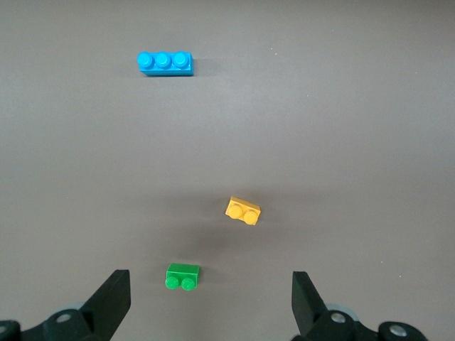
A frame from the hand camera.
(1) do i go right to grab the yellow block?
(1) Yes
(2) No
Solution: 1
(2) To have my jaws aim straight at the blue brick at 161,63, which way in my camera view: up or down?
(1) down
(2) up
Solution: 2
(3) How far do I need to slide sideways to line up with the blue brick at 161,63?
(1) 11.0 cm left
(2) 11.0 cm right
Solution: 1
(4) If the end effector travels 70 cm straight along where it's pointed, does it stop short of the yellow block?
(1) No
(2) Yes
Solution: 1
(5) Work out how far left or right the green two-stud brick at 180,275 is from the claw.
(1) 8.7 cm right
(2) 8.7 cm left
Solution: 2
(6) Please report the distance between the lens and the green two-stud brick at 180,275.
(1) 54.7 cm
(2) 29.5 cm
Solution: 1
